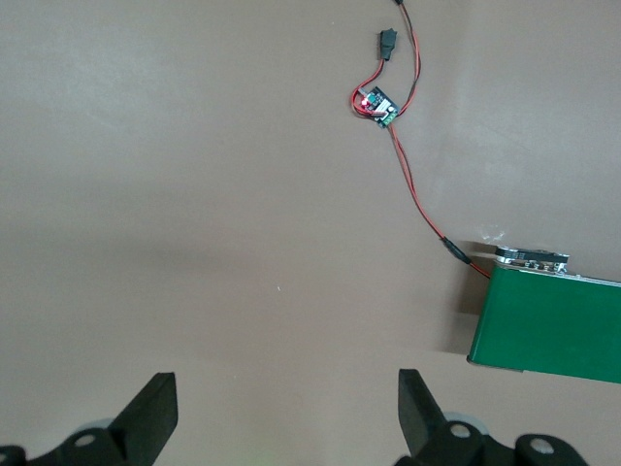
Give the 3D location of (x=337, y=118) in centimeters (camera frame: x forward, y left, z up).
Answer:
(53.8, -3.4, 16.9)

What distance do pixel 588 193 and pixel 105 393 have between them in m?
0.836

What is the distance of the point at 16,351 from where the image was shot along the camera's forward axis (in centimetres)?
60.2

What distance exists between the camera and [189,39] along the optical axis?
0.512 metres

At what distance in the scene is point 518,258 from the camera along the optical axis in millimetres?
523

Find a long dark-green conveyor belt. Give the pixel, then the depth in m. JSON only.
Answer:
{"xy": [548, 325], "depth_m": 0.537}

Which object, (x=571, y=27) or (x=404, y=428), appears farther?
(x=571, y=27)

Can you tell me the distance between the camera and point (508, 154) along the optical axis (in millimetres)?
554

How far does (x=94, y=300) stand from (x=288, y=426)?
381 mm

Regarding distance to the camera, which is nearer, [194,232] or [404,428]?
[404,428]

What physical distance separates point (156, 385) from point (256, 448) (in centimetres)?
60.4

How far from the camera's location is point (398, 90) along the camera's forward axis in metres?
0.532

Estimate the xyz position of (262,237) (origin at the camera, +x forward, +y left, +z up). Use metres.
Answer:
(0.573, 0.078, 0.000)

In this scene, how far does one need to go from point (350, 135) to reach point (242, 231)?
21.5 centimetres

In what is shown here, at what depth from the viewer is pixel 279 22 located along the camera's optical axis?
1.672 ft

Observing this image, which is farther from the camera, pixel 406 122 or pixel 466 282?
pixel 466 282

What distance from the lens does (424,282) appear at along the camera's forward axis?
0.593 m

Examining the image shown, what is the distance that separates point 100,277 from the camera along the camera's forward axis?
580 mm
